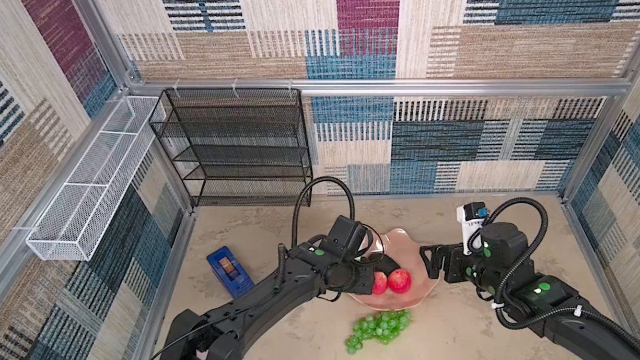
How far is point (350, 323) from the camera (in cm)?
95.6
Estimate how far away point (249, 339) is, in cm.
51.2
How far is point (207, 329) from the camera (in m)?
0.491
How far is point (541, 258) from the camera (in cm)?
108.6
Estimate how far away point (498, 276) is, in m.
0.642
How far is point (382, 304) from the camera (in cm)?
97.1
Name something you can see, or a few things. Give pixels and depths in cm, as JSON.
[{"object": "green grape bunch", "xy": [383, 326], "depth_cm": 90.0}]
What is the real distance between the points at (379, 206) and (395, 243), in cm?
19.7
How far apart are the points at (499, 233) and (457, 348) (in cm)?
41.3
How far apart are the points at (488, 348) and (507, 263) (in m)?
0.399
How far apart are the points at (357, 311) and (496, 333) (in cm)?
33.9
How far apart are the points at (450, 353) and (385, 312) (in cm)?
17.8
